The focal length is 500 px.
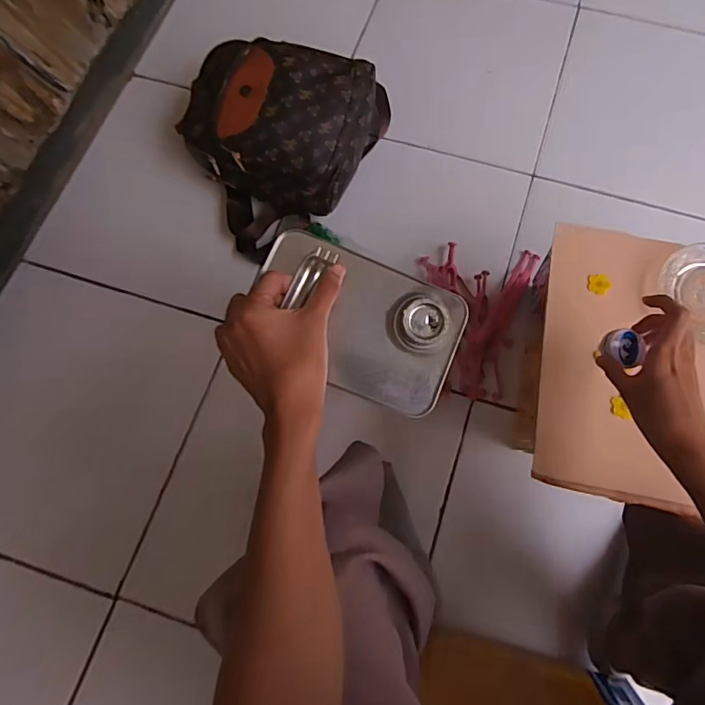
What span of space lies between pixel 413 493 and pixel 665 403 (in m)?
0.65

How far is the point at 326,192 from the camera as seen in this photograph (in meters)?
0.76

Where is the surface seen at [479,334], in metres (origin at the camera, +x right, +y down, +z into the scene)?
(0.201, -0.031, 0.757)

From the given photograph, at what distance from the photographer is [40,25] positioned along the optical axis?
2.608ft

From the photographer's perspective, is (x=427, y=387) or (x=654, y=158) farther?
(x=654, y=158)

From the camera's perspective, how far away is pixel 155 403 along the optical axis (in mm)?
1204

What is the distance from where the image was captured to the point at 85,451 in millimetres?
1118

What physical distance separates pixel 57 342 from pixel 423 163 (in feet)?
2.44

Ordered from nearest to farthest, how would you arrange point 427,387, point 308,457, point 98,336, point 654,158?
point 308,457 < point 427,387 < point 654,158 < point 98,336

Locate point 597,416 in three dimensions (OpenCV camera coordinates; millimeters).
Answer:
(249, 63, 485)

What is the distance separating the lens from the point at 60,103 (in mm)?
869

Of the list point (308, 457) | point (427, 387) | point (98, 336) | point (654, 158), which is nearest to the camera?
point (308, 457)

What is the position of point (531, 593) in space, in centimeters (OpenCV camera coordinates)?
(24.3, 31.4, 68.6)

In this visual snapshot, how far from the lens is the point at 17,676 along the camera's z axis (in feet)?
3.49

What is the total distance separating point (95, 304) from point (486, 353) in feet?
2.48

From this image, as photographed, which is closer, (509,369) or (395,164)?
(509,369)

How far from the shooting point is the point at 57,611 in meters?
1.11

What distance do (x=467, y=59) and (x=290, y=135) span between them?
0.39 m

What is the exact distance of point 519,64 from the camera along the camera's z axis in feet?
2.66

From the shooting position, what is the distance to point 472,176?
84.8 cm

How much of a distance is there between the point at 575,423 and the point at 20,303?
90.2cm

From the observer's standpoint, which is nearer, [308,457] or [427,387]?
[308,457]

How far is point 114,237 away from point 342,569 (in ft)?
2.83
